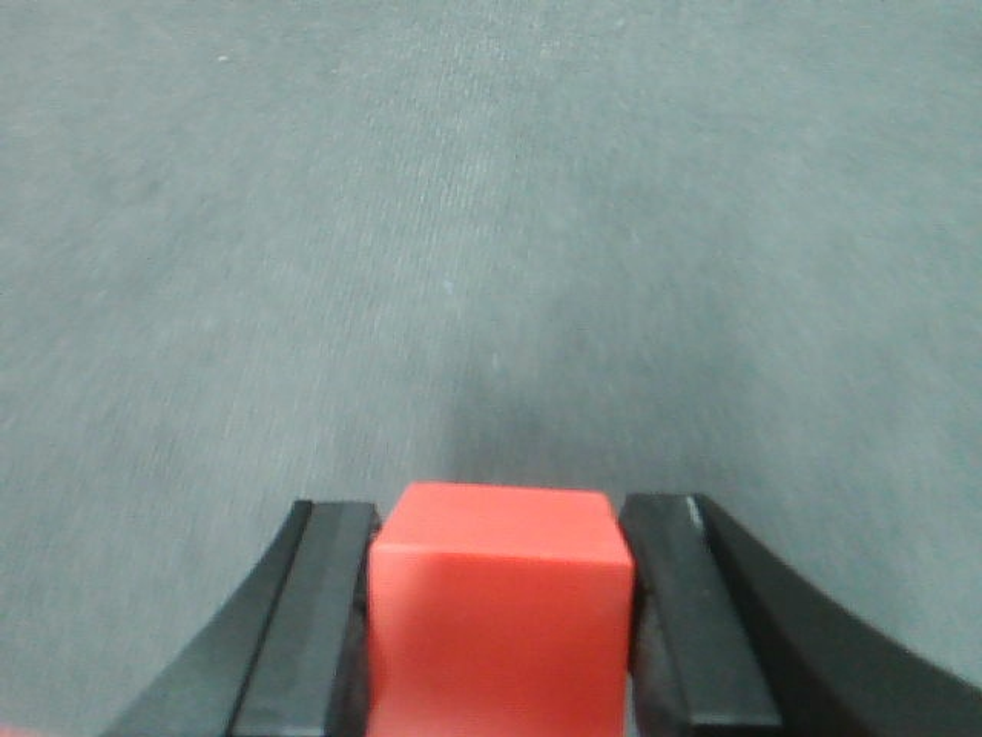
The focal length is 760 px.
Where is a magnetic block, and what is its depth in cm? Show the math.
Position in the image: (499, 584)
Edge pixels: (369, 609), (629, 609)
Apparent size = 629 - 369 = 260 px
Real size ~ 3.4 cm
Distance from the camera = focal length * real size / apparent size = 760 * 3.4 / 260 = 9.9 cm
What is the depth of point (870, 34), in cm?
30.1
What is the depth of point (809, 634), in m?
0.078
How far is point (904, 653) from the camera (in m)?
0.081
